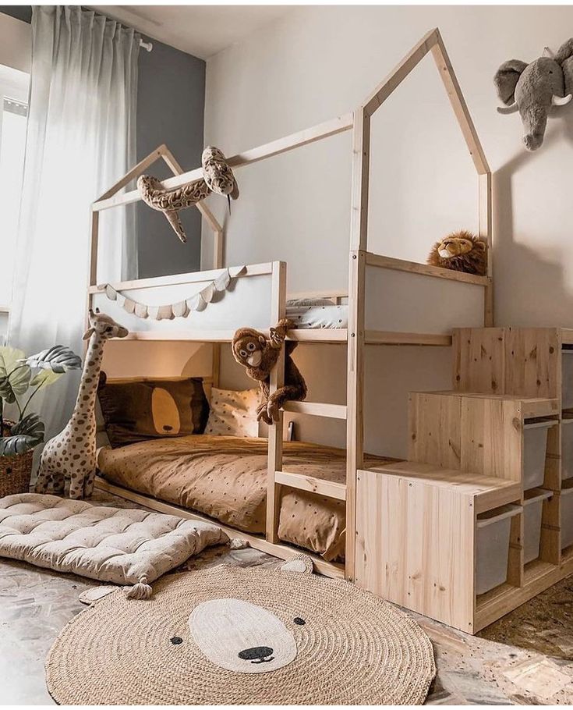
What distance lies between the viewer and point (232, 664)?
1367 mm

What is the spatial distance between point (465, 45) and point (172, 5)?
1648 millimetres

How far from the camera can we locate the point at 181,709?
119 centimetres

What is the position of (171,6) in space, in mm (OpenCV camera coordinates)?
(-627, -1903, 3268)

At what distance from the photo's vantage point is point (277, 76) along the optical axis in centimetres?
341

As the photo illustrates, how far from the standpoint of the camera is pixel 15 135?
10.5 feet

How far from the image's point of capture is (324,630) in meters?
1.53

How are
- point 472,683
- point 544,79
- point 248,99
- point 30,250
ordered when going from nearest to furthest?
point 472,683 < point 544,79 < point 30,250 < point 248,99

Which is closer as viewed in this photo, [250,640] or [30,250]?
[250,640]

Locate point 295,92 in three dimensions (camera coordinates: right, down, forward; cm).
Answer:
(5, -146, 332)

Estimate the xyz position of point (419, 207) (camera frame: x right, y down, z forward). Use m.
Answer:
(0.61, -0.67, 2.71)

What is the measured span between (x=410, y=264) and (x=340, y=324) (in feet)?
1.08

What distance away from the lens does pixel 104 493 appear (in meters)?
2.85

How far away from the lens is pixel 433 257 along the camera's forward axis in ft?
7.91

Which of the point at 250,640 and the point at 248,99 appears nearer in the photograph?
the point at 250,640

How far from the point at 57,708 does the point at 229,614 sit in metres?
0.52

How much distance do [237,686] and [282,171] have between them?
271 centimetres

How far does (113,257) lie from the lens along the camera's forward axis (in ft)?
10.9

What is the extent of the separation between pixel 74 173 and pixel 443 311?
6.91 feet

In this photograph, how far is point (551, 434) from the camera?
79.1 inches

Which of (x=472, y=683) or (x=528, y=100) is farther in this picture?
(x=528, y=100)

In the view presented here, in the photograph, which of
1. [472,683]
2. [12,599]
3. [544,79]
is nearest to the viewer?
[472,683]

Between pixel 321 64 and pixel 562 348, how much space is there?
6.60 ft
